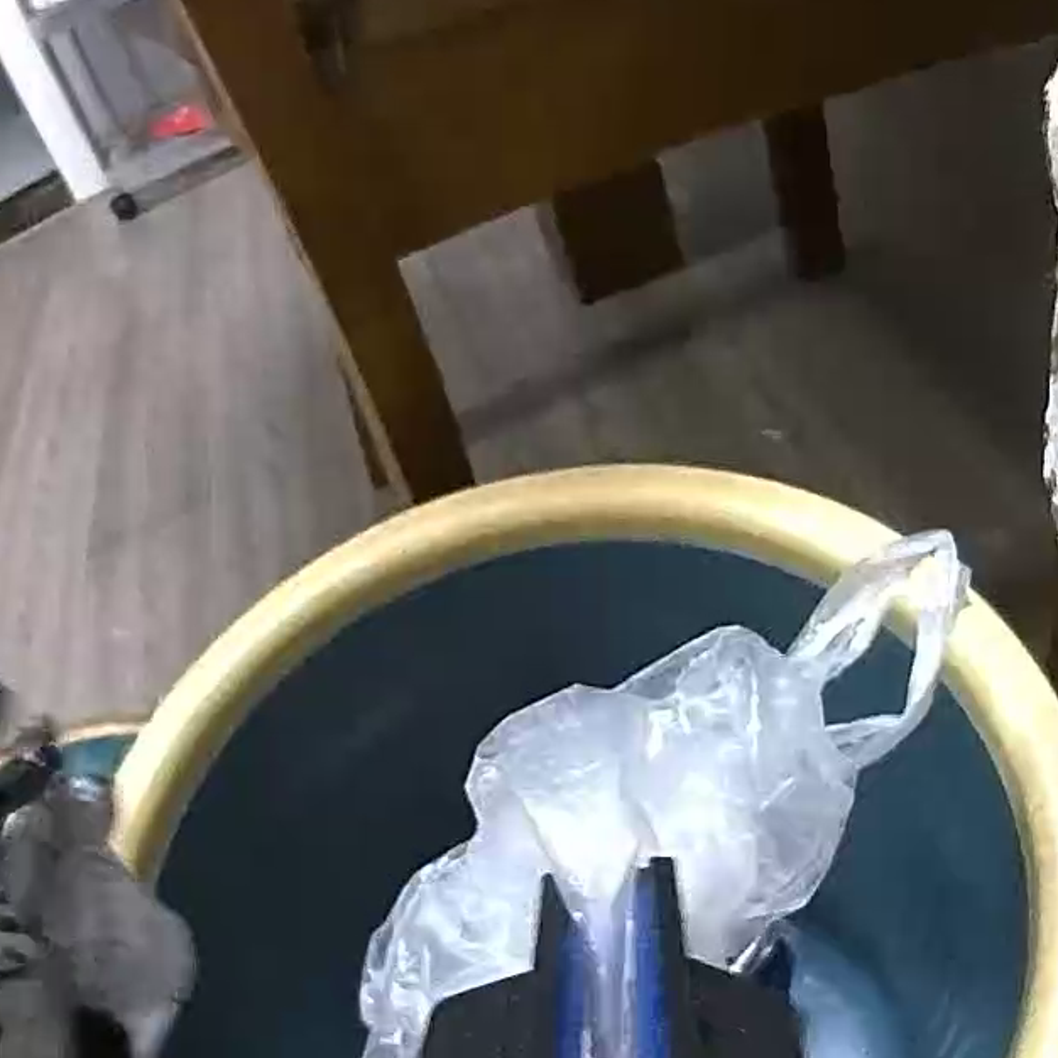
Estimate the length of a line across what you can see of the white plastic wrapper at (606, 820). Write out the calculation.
True size ≈ 4.9 cm
Edges: (477, 751), (784, 915)
Size in the image = sqrt((784 - 477)^2 + (915 - 751)^2) = 348 px
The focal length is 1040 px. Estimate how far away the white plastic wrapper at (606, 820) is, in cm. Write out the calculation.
Distance = focal length * true size / size in the image = 1040 * 4.9 / 348 = 14.6 cm
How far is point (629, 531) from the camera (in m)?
0.30
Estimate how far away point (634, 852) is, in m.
0.13
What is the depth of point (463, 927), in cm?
14.0
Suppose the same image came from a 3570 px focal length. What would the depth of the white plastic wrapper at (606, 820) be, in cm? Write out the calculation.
Distance = focal length * true size / size in the image = 3570 * 4.9 / 348 = 50.3 cm
